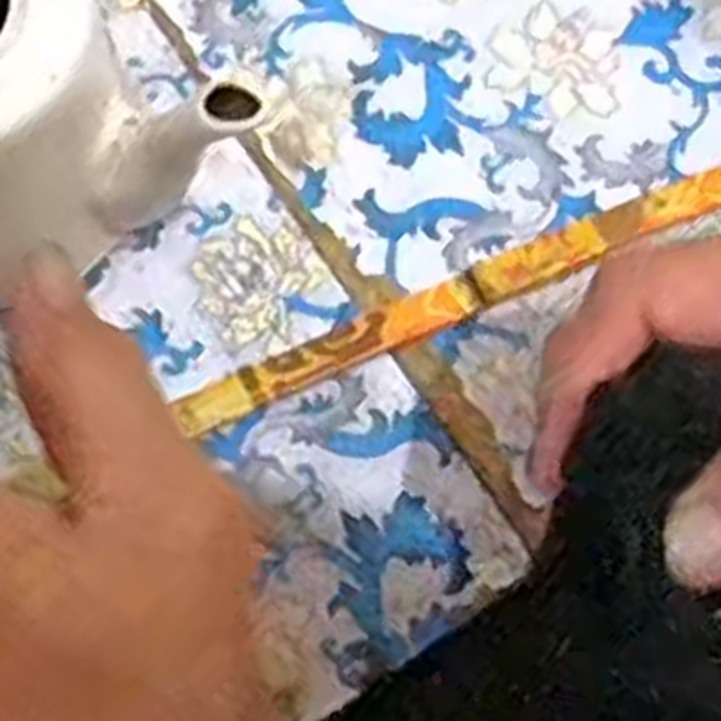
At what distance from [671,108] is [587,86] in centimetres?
2.8

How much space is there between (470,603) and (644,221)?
124 mm

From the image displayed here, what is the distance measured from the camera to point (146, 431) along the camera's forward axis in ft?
0.830

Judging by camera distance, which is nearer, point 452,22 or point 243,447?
point 243,447

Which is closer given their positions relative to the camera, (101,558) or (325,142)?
(101,558)

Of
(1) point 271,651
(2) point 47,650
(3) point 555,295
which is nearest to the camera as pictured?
(2) point 47,650

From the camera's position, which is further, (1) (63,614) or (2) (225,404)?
(2) (225,404)

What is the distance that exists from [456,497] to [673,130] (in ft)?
0.464

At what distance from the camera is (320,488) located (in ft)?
1.227

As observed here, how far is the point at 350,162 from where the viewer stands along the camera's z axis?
406 millimetres

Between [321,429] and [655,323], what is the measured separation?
120mm

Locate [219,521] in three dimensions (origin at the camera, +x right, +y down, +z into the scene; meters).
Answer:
(-0.027, 0.030, 0.252)

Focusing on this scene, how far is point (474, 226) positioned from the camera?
402 millimetres

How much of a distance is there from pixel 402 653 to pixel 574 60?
19.6 cm

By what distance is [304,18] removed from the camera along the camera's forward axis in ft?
1.384

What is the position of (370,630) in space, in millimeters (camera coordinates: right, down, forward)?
(2, 72, 362)

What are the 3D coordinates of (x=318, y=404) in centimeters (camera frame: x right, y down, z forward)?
(-1.2, 1.3, 38.2)

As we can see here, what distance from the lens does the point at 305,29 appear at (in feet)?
1.379

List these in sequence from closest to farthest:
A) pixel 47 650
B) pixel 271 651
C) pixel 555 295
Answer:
pixel 47 650 → pixel 271 651 → pixel 555 295

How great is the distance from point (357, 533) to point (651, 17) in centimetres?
19.9

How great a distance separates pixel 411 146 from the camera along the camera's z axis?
41.0 centimetres

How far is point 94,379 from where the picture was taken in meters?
0.254

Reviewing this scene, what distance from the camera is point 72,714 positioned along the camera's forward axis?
22.5 centimetres
